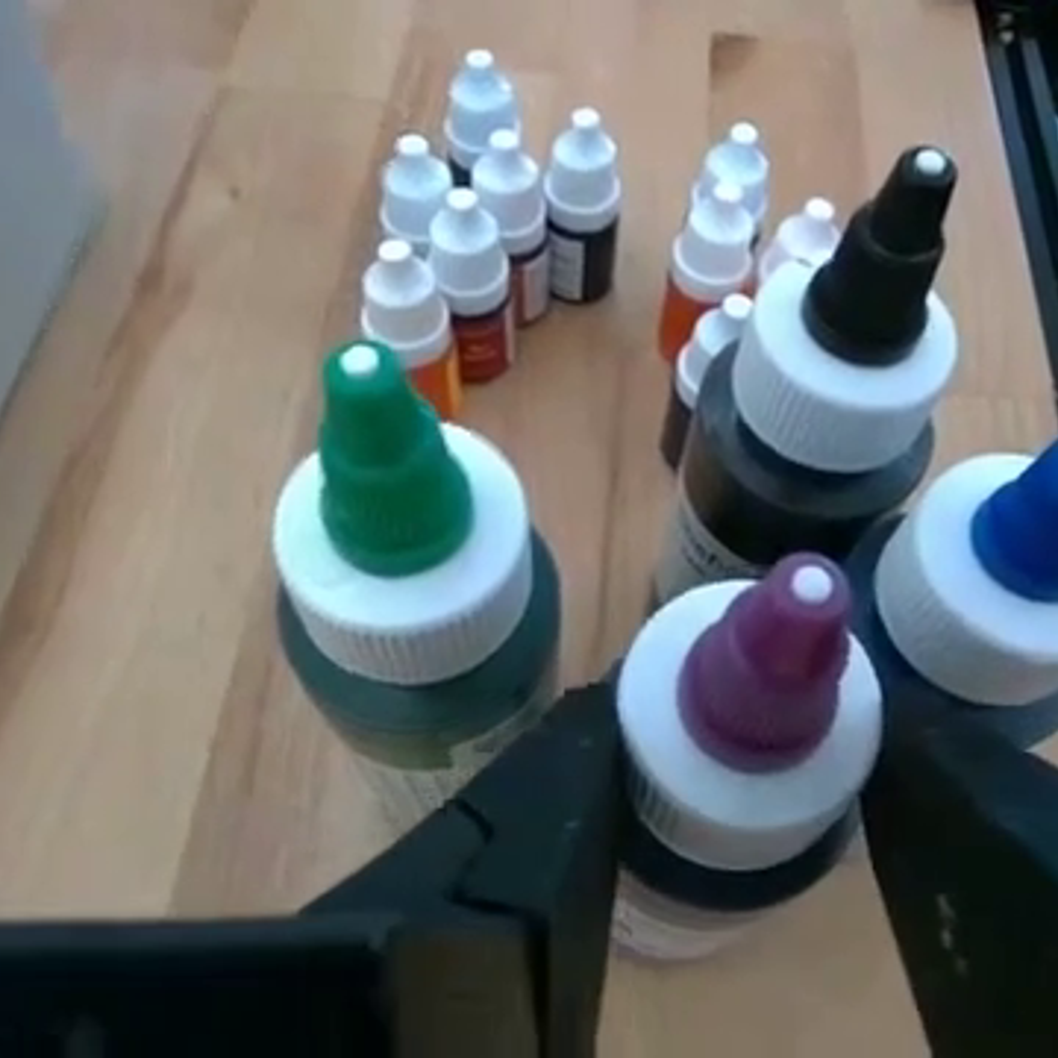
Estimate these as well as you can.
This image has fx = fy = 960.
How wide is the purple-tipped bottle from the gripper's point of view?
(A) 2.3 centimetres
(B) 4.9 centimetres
(A)
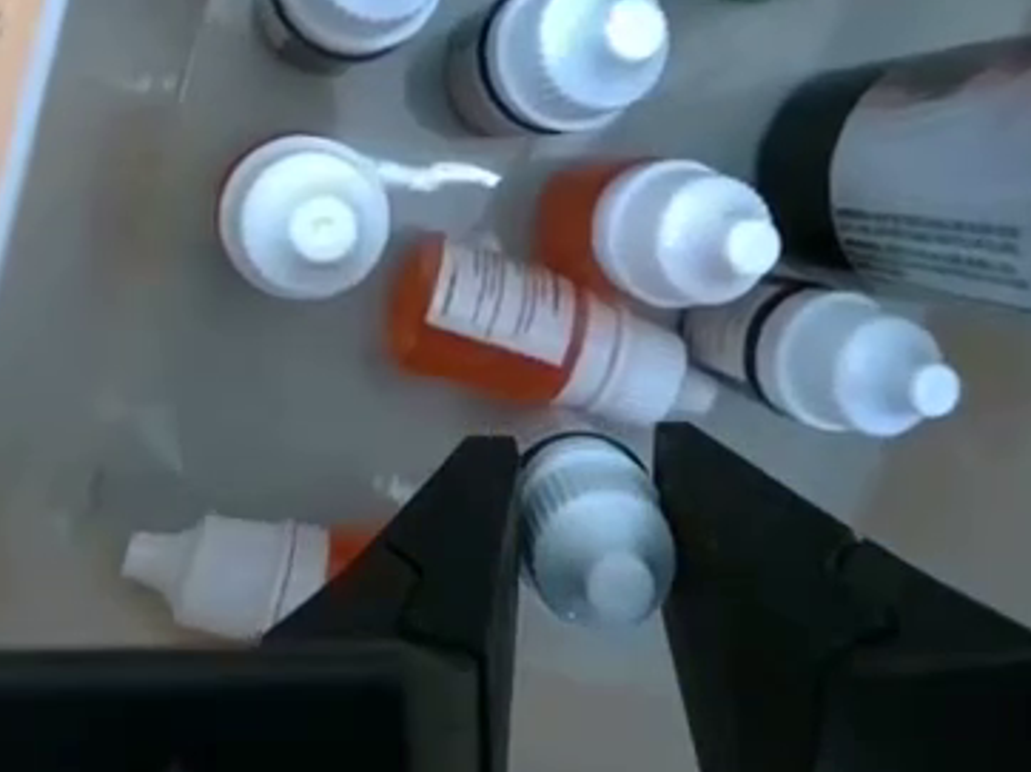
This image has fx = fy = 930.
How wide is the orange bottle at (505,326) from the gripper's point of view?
1.8 centimetres
